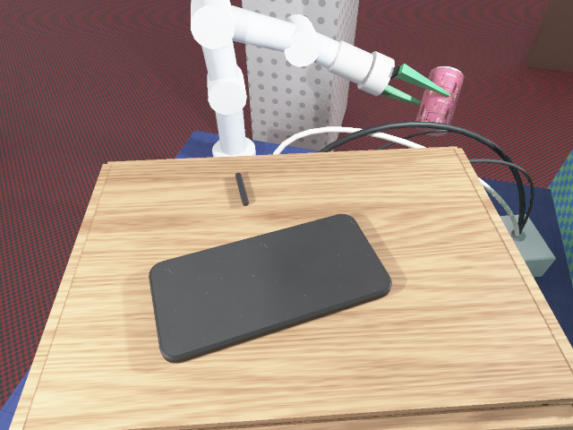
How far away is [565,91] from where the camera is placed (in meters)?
2.30

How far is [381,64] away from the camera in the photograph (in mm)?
766

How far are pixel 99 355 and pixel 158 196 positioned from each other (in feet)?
0.46

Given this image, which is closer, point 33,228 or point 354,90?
point 33,228

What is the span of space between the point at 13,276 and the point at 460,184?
1.61m

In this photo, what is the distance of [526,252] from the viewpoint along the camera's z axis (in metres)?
0.64

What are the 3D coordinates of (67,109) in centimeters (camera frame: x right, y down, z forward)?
(-115.6, -55.5, 219.9)

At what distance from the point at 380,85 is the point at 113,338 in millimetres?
669

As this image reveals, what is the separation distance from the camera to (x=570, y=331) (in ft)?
1.99

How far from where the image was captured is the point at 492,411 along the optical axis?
24.5cm

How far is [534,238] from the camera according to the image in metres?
0.65

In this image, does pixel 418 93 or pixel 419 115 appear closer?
pixel 419 115

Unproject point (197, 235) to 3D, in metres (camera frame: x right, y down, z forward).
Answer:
(-0.069, 0.016, 0.324)

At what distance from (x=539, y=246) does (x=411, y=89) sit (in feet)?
6.12

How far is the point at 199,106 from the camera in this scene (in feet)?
7.27

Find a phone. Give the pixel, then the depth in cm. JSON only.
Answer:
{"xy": [262, 286], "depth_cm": 28.3}

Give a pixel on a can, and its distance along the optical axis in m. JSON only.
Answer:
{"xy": [439, 102], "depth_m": 0.800}

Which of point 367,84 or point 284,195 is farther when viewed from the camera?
point 367,84

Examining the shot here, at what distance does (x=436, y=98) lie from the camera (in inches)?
31.64
